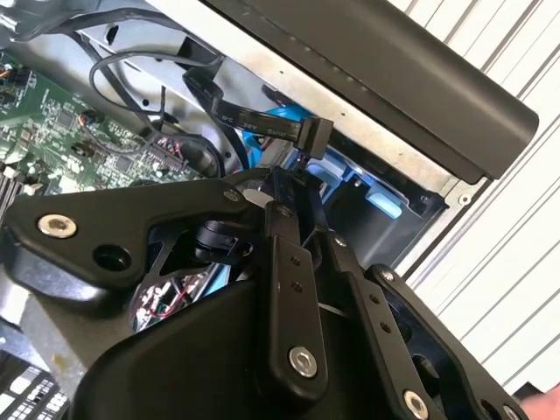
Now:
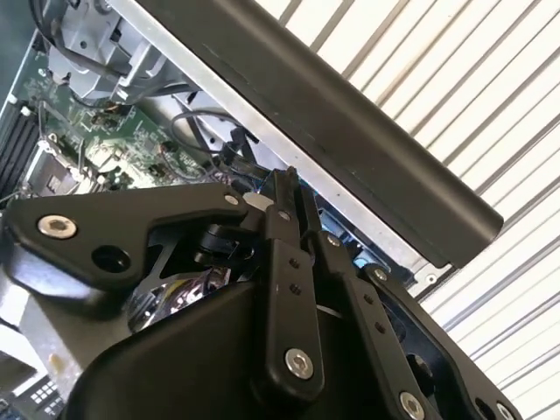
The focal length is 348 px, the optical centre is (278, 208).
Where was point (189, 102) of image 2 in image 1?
[110, 42]
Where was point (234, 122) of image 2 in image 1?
[174, 61]
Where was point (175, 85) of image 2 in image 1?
[87, 15]
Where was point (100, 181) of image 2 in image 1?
[8, 174]
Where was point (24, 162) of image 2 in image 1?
out of view
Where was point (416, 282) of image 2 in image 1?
[447, 206]
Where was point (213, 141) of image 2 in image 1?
[146, 103]
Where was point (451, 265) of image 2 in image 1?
[486, 177]
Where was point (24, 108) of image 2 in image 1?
out of view
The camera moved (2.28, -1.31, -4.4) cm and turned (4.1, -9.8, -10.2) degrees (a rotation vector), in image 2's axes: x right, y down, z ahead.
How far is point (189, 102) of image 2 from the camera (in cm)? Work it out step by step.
Match in image 1: (110, 42)
Lens distortion: small
Without the rotation = (110, 42) rotated by (-4.1, 9.8, 10.2) degrees = (209, 60)
Disparity in y = 60 - 102 = -42 px
Pixels from centre = 60 - 208 = -148 px
Depth = (focal length * move down - pixels from centre * move ahead) / disparity = (348 * (-1.31) - (-148) * (-4.4)) / (-42) = (-455.88 - 651.2) / (-42) = -1107.08 / (-42) = 26.4 cm
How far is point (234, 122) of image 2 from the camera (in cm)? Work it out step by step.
Match in image 1: (174, 61)
Lens distortion: small
Without the rotation = (174, 61) rotated by (-4.1, 9.8, 10.2) degrees = (262, 83)
Disparity in y = 83 - 122 = -39 px
Pixels from centre = 83 - 208 = -125 px
Depth = (focal length * move down - pixels from centre * move ahead) / disparity = (348 * (-1.31) - (-125) * (-4.4)) / (-39) = (-455.88 - 550) / (-39) = -1005.88 / (-39) = 25.8 cm
